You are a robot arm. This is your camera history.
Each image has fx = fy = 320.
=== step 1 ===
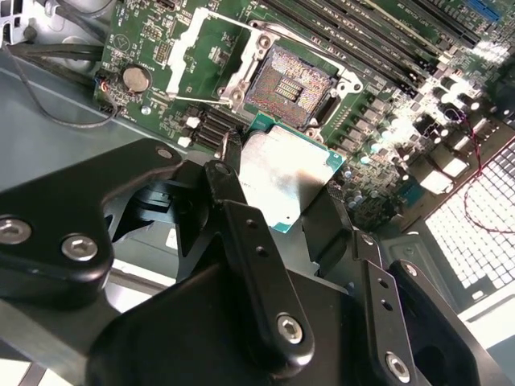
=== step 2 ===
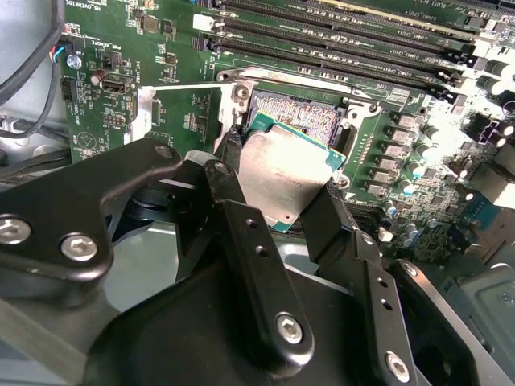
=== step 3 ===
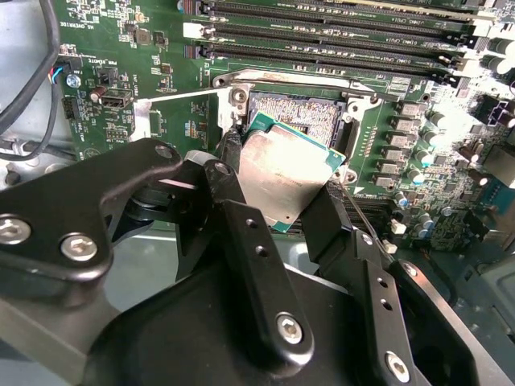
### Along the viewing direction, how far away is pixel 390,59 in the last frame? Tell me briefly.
It's about 18.1 cm away.

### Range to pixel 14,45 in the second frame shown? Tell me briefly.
19.1 cm or so.

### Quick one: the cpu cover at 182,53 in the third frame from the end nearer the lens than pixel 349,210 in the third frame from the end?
yep

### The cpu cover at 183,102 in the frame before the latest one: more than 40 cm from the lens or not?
nope

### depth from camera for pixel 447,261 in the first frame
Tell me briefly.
Maybe 25.3 cm.

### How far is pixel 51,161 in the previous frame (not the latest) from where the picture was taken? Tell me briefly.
Depth: 23.0 cm.

